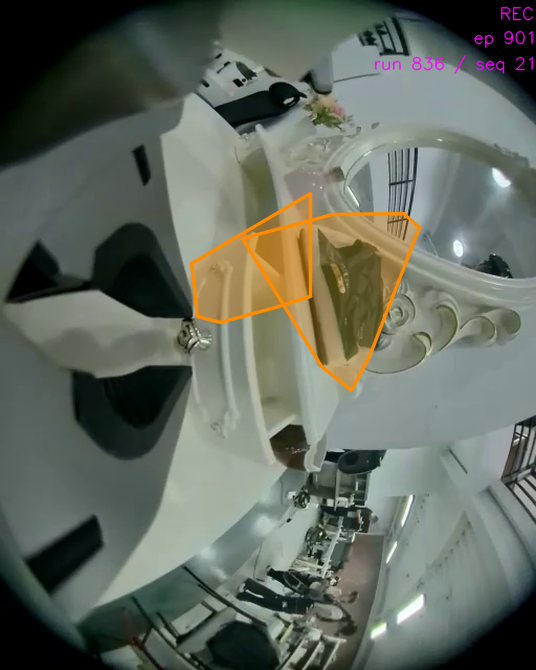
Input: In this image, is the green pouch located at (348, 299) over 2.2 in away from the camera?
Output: Yes
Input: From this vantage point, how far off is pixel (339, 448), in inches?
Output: 10.2 in
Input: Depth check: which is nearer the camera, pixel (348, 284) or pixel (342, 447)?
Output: Pixel (348, 284)
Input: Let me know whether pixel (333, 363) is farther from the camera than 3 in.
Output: Yes
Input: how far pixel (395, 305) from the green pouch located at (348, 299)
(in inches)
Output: 4.2 in
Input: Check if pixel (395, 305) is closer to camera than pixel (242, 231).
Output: Yes
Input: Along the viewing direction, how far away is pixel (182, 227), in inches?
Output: 5.6 in
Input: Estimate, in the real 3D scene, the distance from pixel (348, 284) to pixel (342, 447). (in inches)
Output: 11.6 in
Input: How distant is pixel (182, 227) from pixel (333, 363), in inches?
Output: 8.6 in
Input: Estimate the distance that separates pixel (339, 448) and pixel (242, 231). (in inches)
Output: 17.2 in
